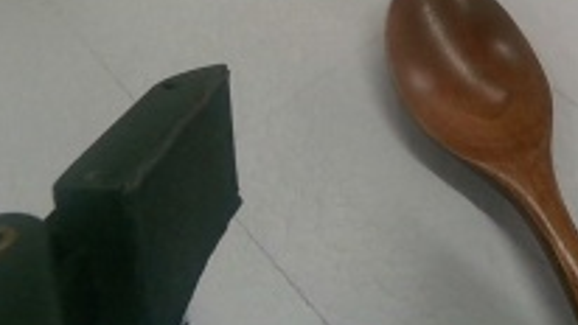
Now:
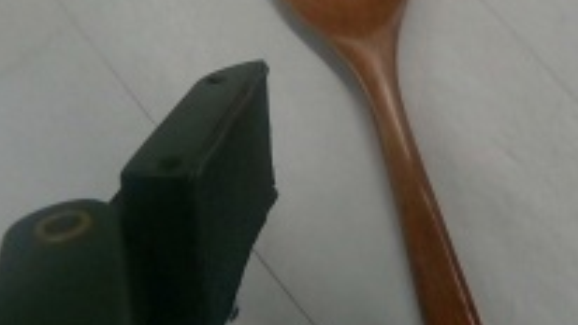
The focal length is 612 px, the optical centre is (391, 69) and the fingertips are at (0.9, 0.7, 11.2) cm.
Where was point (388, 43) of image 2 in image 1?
[543, 164]
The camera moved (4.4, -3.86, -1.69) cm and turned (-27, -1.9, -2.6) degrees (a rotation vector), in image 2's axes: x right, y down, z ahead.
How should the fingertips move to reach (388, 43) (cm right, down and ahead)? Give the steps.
In image 1: (543, 164)
Lens distortion: small
With the camera's turn undone = (543, 164) rotated by (27, 1.9, 2.6) degrees = (573, -124)
Shift in x = 573 − 388 = 185 px
Pixels from centre = 573 − 391 = 182 px
Depth = (focal length × move right − pixels from centre × move ahead) / shift = (612 × 4.4 − 182 × (-1.69)) / 185 = (2692.8 − (-307.58)) / 185 = 3000.38 / 185 = 16.2 cm
Right of the camera = (x − centre x) × depth / focal length = (388 − 391) × 16.2 / 612 = -0.1 cm
Down from the camera = (y − centre y) × depth / focal length = (43 − 69) × 16.2 / 612 = -0.7 cm
From the fingertips = (right, down, depth) − fingertips = (-0.1, -0.7, 16.2) − (0.9, 0.7, 11.2) = (-1.0, -1.4, 5.0) cm
Between the fingers? no
